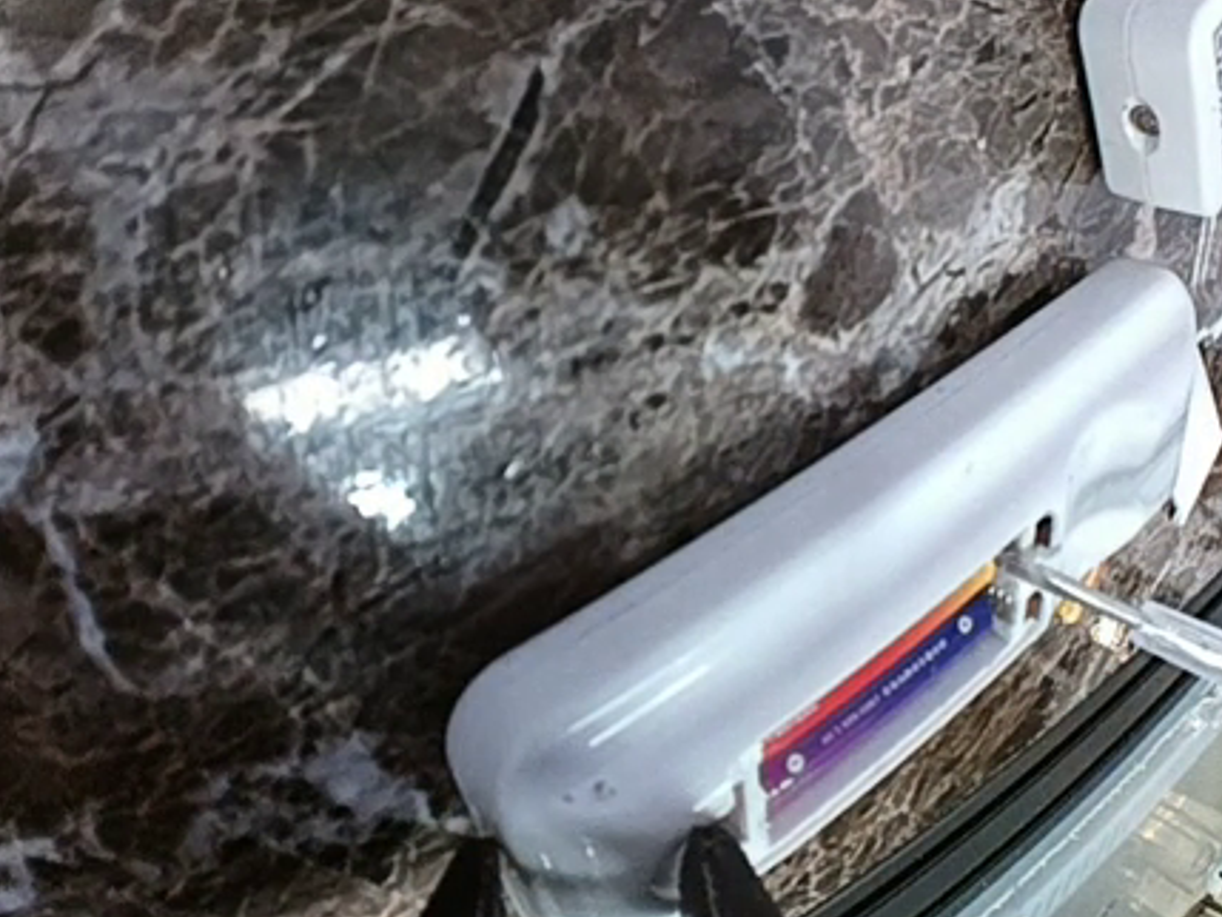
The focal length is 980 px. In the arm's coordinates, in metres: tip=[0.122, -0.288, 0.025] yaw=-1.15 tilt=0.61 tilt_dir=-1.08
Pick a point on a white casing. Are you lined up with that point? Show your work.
White casing: pixel (613, 733)
Where the gripper would land, going straight down: (596, 872)
Error right in the picture: about 0.002 m
Error up in the picture: about 0.019 m
Picture right, in the arm's axes = (cos(yaw), sin(yaw)) = (cos(-1.15), sin(-1.15)) = (0.408, -0.913)
Picture up, in the arm's axes = (-sin(yaw), cos(yaw)) = (0.913, 0.408)
Move = error right * picture right + error up * picture up = 0.002 * (0.408, -0.913) + 0.019 * (0.913, 0.408) = (0.018, 0.006) m
Target = tip + move = (0.122, -0.288) + (0.018, 0.006) = (0.140, -0.282) m
Length of the move = sqrt(0.018^2 + 0.006^2) = 0.019 m
Lined up (within 0.02 m)? 0.019 < 0.02, so yes
